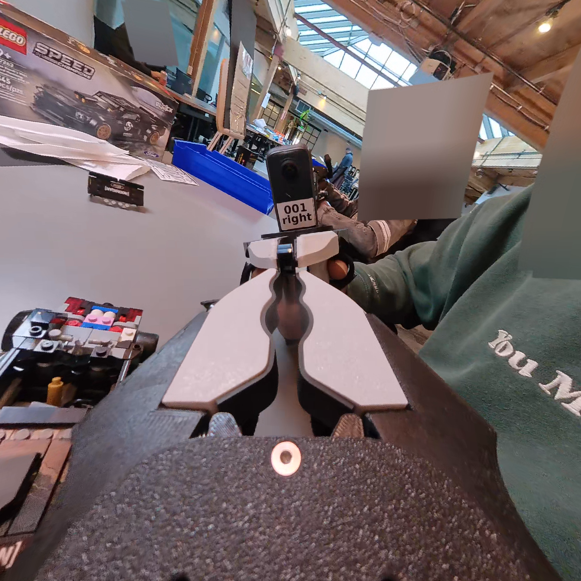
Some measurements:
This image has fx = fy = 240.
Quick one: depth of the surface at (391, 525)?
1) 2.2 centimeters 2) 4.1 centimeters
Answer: 2
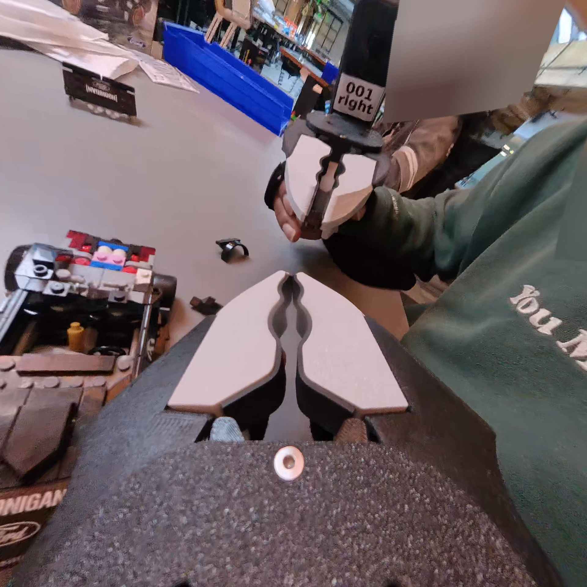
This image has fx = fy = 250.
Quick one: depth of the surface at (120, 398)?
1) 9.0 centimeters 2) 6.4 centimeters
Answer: 2
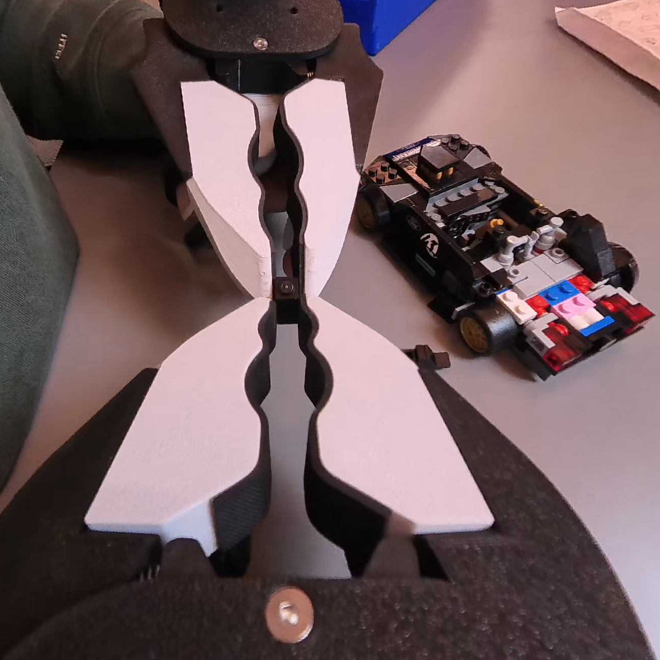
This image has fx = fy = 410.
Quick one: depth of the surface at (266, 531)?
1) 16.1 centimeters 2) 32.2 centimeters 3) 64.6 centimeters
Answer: 1
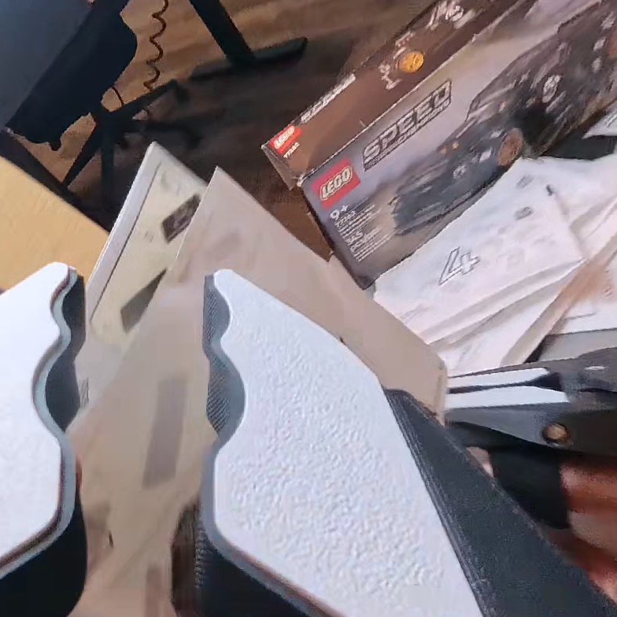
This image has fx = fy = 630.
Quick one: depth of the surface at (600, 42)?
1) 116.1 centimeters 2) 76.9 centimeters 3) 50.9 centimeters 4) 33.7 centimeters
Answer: 3
